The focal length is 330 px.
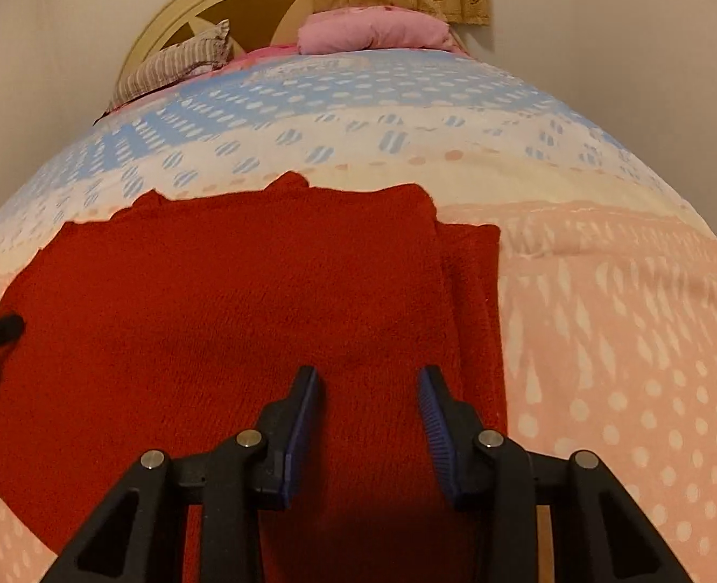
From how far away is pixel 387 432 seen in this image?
0.10m

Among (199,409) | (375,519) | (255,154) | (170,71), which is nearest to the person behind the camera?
(375,519)

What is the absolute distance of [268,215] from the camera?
0.20m

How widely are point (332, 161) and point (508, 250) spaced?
16.8 centimetres

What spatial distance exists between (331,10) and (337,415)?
160.8 cm

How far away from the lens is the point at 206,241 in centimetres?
19.1

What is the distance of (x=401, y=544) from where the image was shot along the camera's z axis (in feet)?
0.26

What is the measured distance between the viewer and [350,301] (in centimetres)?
14.4

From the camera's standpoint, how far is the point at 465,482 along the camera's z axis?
0.203 ft

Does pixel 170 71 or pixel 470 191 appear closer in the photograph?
pixel 470 191

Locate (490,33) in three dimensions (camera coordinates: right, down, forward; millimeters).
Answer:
(649, -1284, 1179)

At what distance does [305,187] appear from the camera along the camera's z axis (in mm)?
221

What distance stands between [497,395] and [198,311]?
0.14m

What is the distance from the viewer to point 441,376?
101mm

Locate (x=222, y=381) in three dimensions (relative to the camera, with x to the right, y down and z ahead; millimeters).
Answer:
(-56, 37, 124)

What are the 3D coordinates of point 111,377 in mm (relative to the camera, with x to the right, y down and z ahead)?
(-122, 42, 126)

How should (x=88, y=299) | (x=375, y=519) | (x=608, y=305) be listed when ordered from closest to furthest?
(x=375, y=519) → (x=608, y=305) → (x=88, y=299)

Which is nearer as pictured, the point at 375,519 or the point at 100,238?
the point at 375,519

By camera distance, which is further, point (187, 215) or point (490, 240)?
point (187, 215)

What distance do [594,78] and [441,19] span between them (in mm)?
797

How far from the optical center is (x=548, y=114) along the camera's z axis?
0.37 metres

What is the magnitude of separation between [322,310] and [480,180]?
16.9 cm

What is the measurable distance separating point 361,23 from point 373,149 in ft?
3.12
